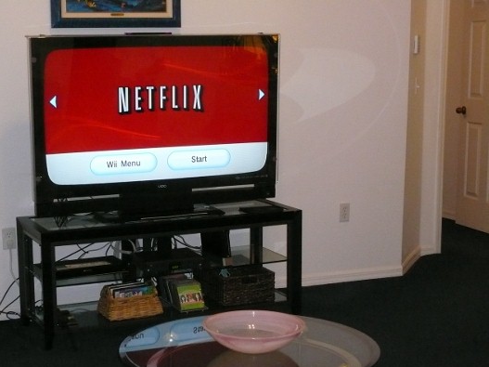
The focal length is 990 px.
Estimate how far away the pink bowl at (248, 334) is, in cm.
352.2
